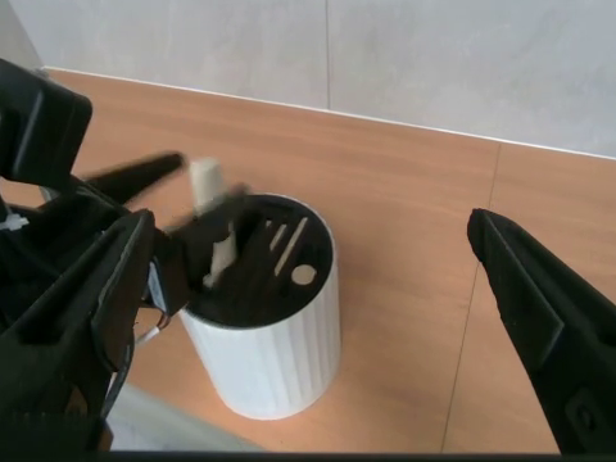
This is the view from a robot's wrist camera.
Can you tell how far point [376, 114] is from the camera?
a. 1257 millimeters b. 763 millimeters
b
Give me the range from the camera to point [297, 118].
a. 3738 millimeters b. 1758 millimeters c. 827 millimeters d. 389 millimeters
c
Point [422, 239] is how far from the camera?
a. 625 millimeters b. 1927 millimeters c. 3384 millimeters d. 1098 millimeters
a
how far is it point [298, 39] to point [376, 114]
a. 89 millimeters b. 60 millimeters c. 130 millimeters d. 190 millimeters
d
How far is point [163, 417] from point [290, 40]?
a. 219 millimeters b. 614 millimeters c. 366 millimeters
b
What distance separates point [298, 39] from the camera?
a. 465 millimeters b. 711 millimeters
b
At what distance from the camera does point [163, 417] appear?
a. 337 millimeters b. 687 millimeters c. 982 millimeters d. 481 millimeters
d
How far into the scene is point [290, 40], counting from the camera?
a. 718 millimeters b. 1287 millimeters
a
